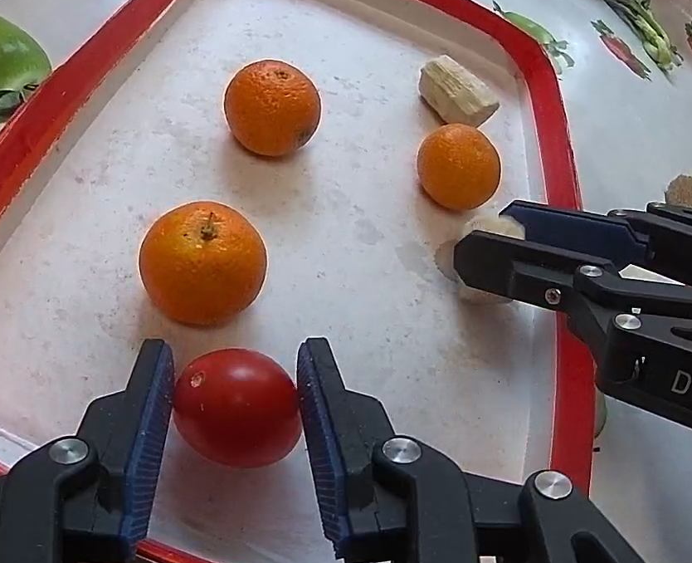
the tray at column 562, row 176 vs the oranges at column 202, row 261 closest:
the oranges
camera range to the tomato at column 236, row 408:
11.5 cm
3D distance between point column 378, row 232 and the tomato at column 236, row 408:
10.0 cm
